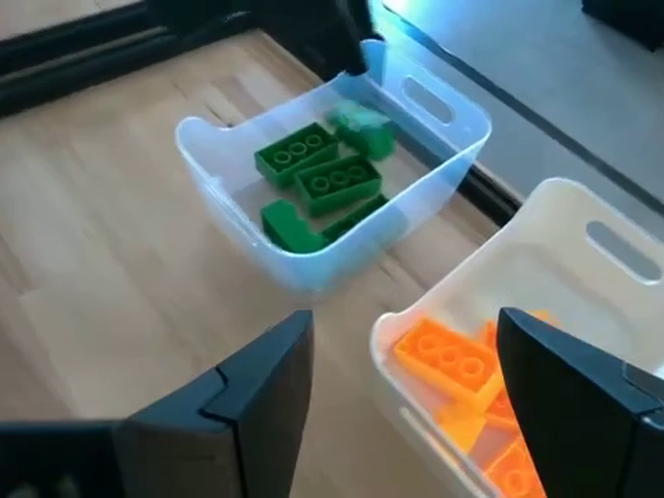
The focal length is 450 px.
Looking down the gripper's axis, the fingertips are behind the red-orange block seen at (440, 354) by 14 cm.
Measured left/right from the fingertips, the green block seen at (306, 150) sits 6 cm to the left.
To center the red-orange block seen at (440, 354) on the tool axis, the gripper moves 3 cm to the right and 10 cm down.
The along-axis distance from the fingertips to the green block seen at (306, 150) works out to 28 cm.
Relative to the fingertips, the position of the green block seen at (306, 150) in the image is higher.
